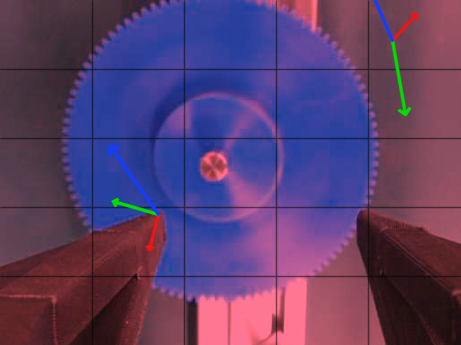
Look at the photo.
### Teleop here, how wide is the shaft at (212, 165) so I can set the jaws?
~1.2 cm.

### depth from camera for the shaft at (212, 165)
~25.6 cm.

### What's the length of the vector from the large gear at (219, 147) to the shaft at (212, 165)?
~1.7 cm.

